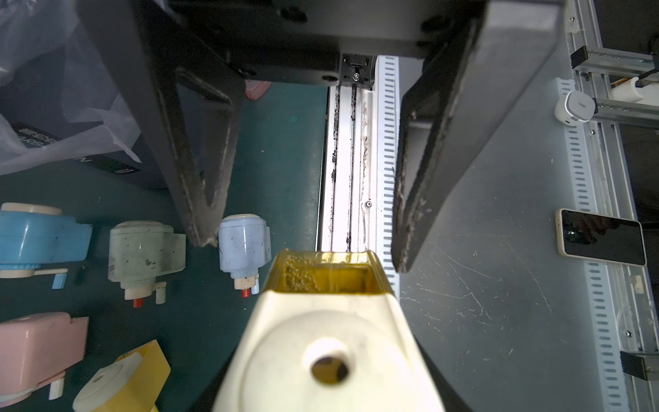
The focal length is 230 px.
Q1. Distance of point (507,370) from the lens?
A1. 355 mm

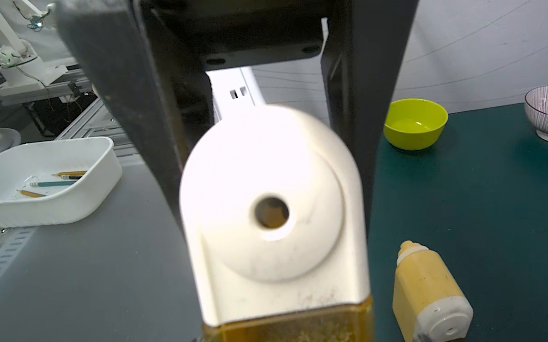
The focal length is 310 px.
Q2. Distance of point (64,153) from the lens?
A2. 672 mm

